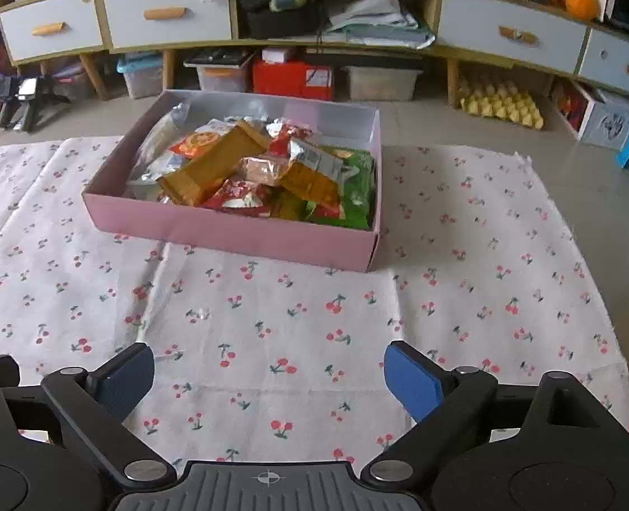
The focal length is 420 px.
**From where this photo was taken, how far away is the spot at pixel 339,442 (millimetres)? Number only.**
247

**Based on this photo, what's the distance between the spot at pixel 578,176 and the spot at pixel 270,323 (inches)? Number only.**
43.6

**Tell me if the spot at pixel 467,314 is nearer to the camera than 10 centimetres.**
No.

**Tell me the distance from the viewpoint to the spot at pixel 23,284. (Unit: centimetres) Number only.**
30.4

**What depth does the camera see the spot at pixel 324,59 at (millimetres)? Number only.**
1064

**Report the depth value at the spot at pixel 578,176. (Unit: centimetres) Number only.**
102.1

